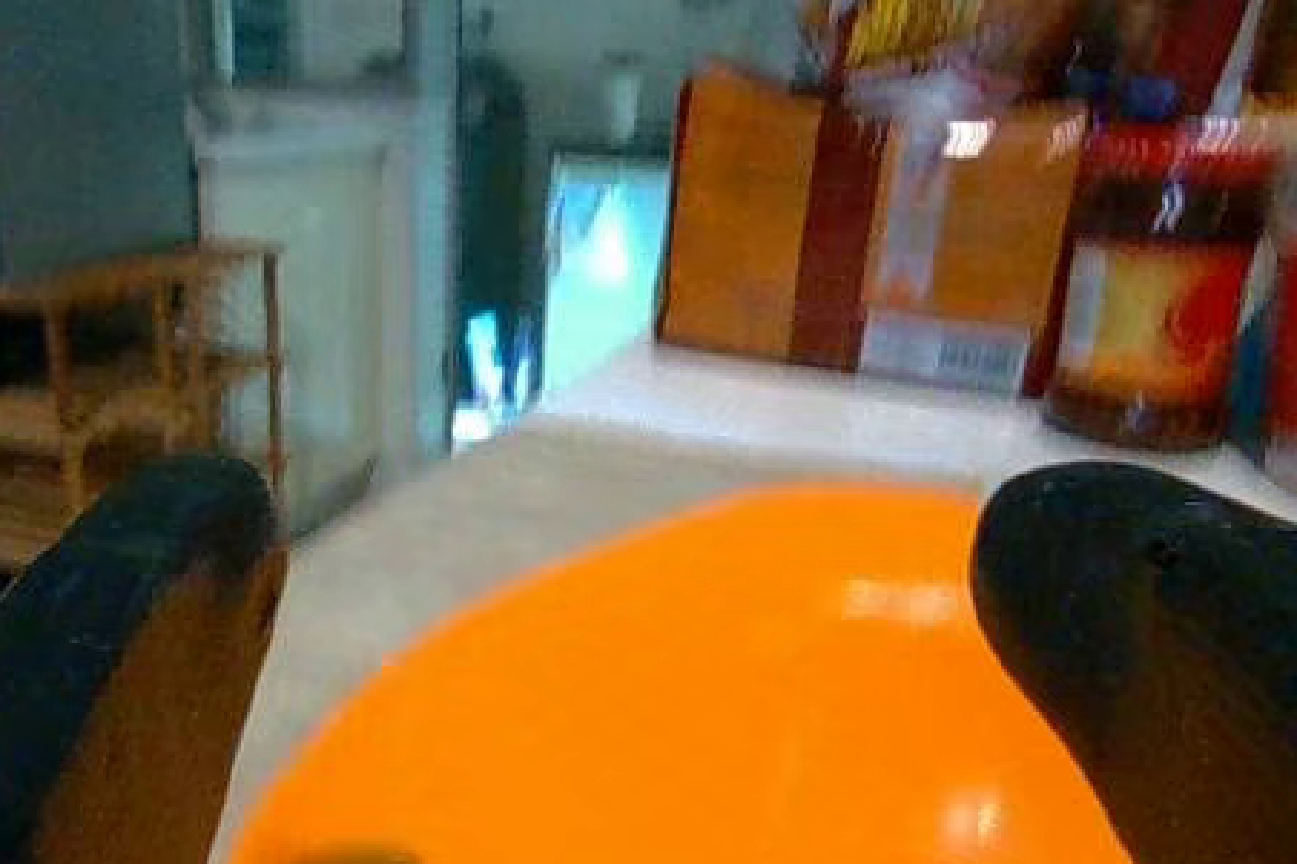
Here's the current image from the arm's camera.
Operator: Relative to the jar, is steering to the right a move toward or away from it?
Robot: toward
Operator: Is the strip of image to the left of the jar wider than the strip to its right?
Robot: yes
